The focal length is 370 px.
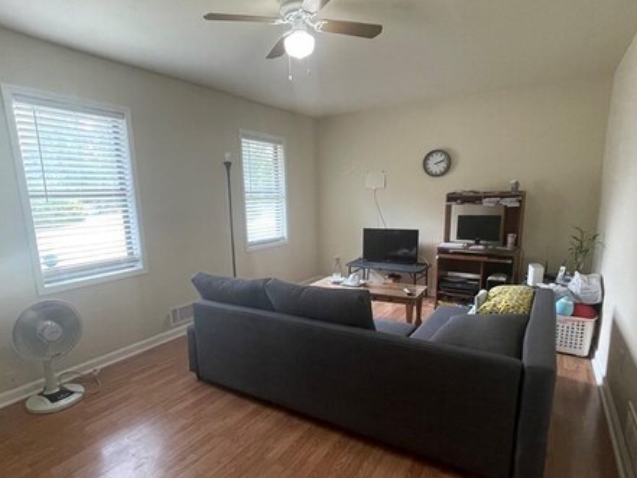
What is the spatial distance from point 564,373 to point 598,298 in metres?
0.70

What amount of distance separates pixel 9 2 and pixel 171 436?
259 cm

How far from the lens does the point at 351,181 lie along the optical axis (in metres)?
5.46

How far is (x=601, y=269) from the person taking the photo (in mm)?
3302

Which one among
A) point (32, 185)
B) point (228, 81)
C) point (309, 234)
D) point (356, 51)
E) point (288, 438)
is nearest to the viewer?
point (288, 438)

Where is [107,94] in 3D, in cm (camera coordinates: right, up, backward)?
(-168, 113, -299)

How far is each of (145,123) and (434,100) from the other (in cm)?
331

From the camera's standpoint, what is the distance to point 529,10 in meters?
2.51

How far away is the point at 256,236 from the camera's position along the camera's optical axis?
4.63 m

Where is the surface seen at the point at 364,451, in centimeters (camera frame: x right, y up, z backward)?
(24, -115, -193)

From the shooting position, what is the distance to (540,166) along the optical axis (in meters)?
4.31

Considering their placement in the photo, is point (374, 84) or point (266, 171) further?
point (266, 171)

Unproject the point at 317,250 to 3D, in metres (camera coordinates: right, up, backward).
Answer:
(-0.04, -0.21, -5.80)

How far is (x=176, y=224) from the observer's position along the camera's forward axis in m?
3.58

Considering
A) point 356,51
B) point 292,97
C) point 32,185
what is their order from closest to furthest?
point 32,185 < point 356,51 < point 292,97

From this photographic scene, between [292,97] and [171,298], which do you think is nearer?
[171,298]

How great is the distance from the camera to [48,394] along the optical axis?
7.78 feet

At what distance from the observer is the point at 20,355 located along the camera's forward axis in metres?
2.30

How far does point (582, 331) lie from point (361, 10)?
114 inches

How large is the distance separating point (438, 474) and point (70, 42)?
3557 mm

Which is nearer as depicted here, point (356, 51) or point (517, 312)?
point (517, 312)

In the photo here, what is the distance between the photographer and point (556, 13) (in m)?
2.57

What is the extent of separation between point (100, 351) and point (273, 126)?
325cm
